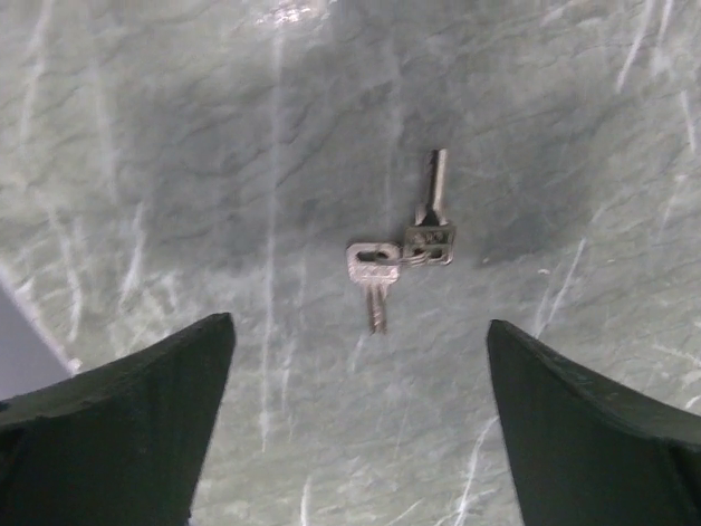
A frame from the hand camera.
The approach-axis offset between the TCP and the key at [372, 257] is 1.1 in.
